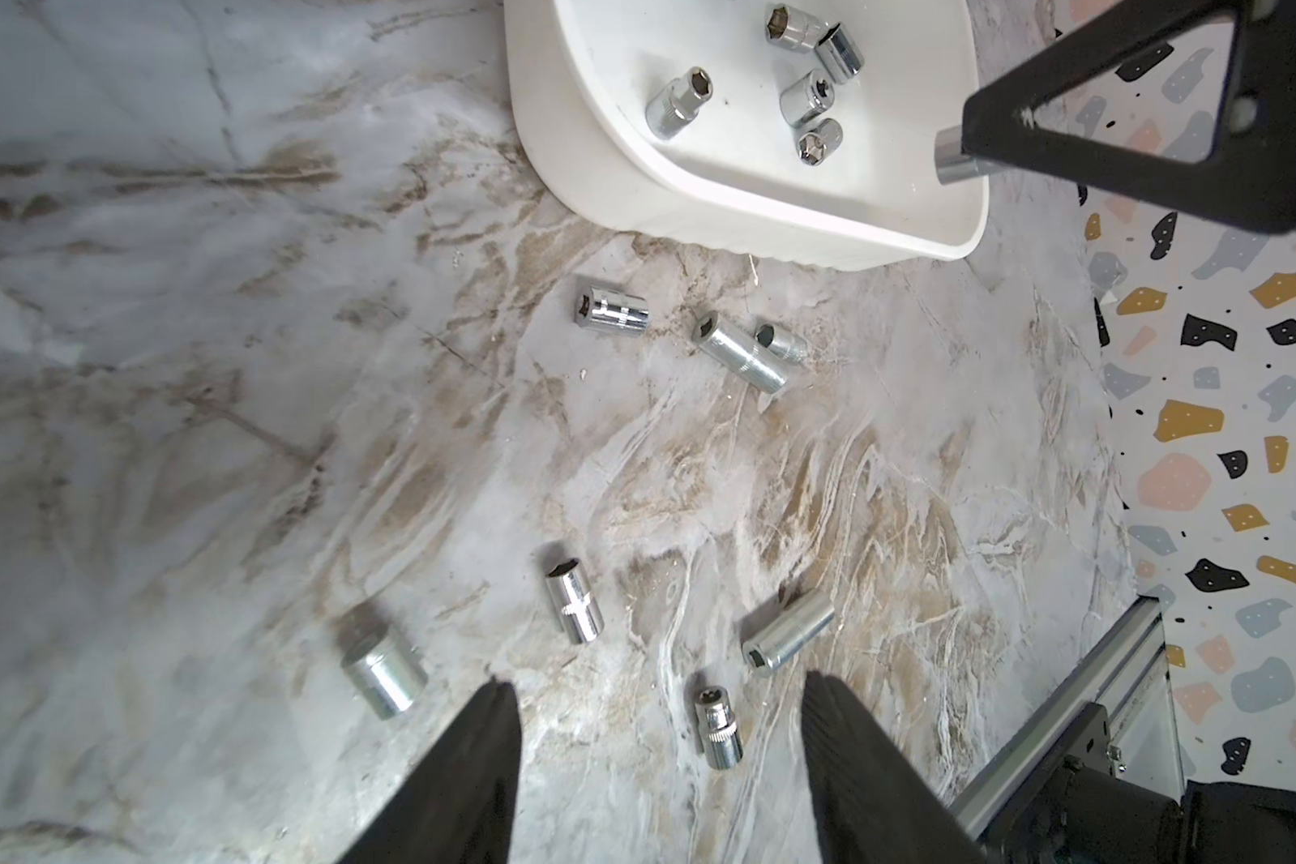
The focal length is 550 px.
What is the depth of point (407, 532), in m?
0.17
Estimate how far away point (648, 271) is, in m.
0.23
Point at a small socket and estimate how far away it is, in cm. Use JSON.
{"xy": [815, 143], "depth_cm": 28.8}
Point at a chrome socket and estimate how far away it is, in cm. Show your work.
Location: (810, 96)
Edge pixels: (783, 116), (831, 82)
Size in the image = sqrt((831 - 783)**2 + (116 - 82)**2) = 59 px
Real size ~ 2.9 cm
Depth = focal length * real size / size in the image = 550 * 2.9 / 59 = 27.0 cm
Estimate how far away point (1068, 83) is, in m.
0.15
